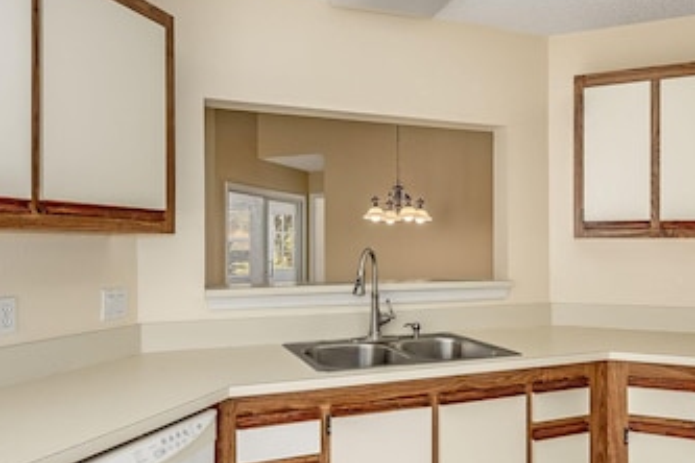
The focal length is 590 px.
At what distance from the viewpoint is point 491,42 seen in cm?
290

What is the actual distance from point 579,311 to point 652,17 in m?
1.43

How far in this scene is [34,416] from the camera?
1.43 meters

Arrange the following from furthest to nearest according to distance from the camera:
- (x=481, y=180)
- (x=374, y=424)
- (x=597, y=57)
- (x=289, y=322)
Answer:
(x=481, y=180)
(x=597, y=57)
(x=289, y=322)
(x=374, y=424)

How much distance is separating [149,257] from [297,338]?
2.25 feet

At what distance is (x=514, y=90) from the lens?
116 inches

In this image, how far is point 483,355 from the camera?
224 cm

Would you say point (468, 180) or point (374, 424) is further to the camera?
point (468, 180)

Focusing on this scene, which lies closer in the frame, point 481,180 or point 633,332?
point 633,332

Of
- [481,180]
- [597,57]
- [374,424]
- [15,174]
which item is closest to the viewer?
[15,174]

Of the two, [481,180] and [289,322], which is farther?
[481,180]

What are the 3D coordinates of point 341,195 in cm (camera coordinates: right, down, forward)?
(-5, -30, 507)

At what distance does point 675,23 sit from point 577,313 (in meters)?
1.45

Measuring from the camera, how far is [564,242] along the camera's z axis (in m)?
2.97

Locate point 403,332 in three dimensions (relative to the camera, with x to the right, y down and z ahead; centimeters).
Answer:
(26, 46, 264)

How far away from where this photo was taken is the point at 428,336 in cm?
258

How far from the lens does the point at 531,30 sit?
293 cm

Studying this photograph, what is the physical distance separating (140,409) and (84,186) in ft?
2.12

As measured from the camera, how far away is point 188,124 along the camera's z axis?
2.36 meters

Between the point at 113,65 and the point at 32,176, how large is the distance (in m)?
0.46

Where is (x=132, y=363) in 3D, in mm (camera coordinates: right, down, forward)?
(-755, 469, 2070)

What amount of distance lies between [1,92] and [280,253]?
3578 mm

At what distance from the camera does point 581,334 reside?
2.65 meters
